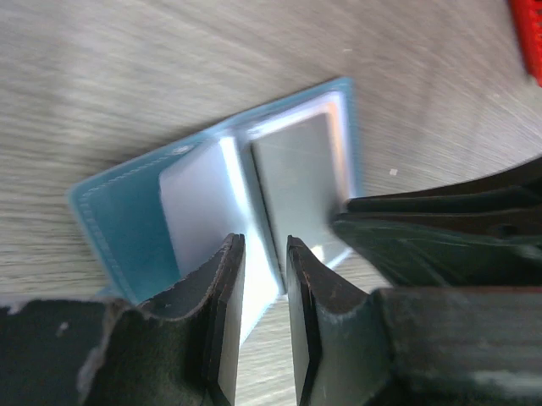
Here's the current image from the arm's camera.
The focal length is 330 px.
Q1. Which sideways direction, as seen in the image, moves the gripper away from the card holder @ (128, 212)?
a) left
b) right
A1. b

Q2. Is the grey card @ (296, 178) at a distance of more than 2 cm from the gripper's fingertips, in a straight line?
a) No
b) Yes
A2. b

